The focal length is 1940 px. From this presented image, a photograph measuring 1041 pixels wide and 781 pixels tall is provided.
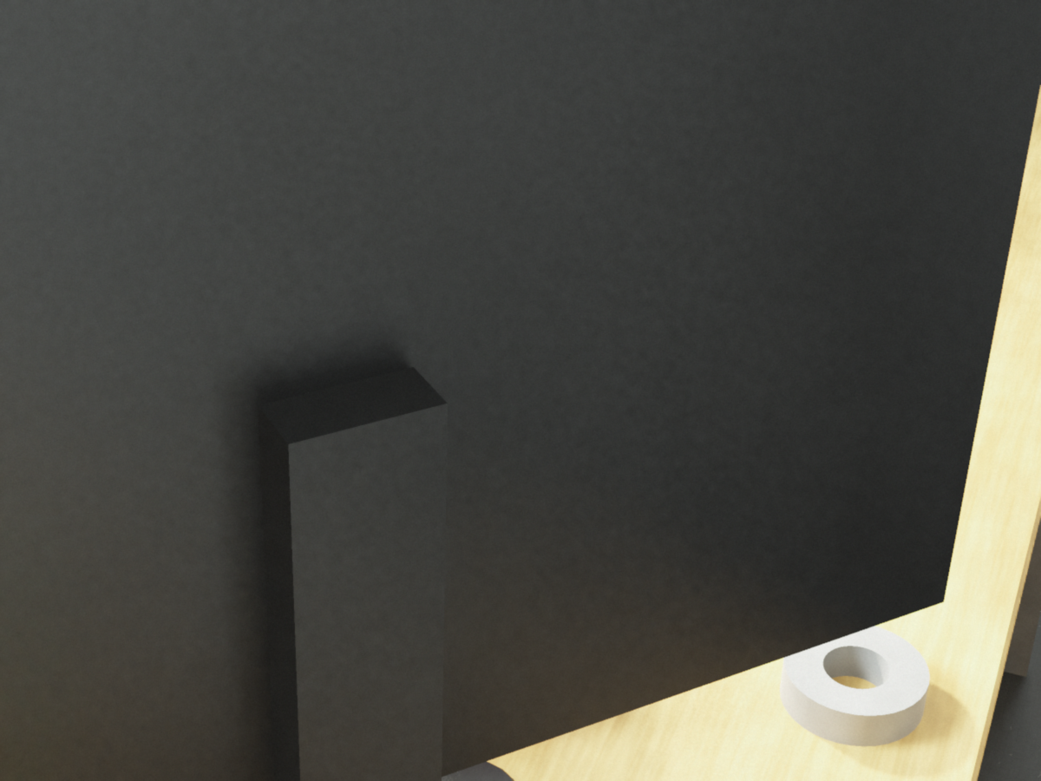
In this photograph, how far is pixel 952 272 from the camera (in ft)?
2.457

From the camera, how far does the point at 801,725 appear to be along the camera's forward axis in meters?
0.914

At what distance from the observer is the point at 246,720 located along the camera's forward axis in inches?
26.87

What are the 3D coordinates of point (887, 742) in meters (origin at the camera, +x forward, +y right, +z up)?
(0.905, 0.171, -0.164)

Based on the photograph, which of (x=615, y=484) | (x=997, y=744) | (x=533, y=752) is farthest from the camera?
(x=997, y=744)

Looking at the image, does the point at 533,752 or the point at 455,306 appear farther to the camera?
the point at 533,752

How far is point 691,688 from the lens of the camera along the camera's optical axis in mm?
794

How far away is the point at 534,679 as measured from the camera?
74.5 centimetres

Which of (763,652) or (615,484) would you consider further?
(763,652)

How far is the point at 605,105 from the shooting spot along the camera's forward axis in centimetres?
62.8

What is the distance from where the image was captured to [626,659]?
30.14 inches

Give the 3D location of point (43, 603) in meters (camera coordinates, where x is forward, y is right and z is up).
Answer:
(0.616, -0.151, -0.068)

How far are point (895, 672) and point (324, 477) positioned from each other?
1.329 feet

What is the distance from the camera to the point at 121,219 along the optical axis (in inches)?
22.16

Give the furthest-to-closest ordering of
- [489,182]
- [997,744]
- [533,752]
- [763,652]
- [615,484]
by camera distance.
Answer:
1. [997,744]
2. [533,752]
3. [763,652]
4. [615,484]
5. [489,182]

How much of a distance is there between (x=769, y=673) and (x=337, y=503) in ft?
1.269

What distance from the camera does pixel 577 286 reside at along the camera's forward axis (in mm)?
660

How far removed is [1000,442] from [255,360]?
636 millimetres

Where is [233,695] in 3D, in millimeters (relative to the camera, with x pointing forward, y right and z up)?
(674, -100, -106)

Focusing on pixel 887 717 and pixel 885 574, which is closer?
pixel 885 574

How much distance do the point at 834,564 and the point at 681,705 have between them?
0.511 feet

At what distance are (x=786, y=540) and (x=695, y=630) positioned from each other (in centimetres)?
5.1

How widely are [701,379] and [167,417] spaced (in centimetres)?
20.6
